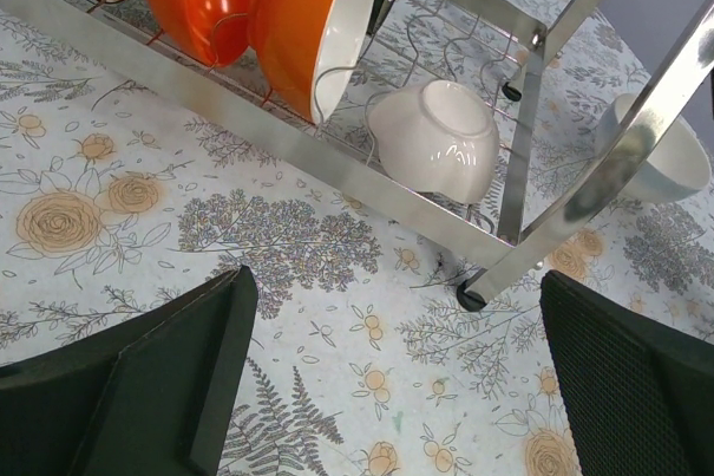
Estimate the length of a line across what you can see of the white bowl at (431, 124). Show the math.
Real span ≈ 8.9 cm
Edges: (369, 119), (497, 152)
Span in pixels = √((497 - 369)² + (152 - 119)²) = 132 px
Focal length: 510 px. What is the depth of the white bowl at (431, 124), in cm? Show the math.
Distance from the camera = focal length × real span / span in pixels = 510 × 8.9 / 132 = 34.4 cm
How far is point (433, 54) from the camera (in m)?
0.52
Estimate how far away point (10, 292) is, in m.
0.25
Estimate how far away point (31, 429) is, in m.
0.06
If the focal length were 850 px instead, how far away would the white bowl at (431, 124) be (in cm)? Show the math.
Distance from the camera = focal length × real span / span in pixels = 850 × 8.9 / 132 = 57.3 cm
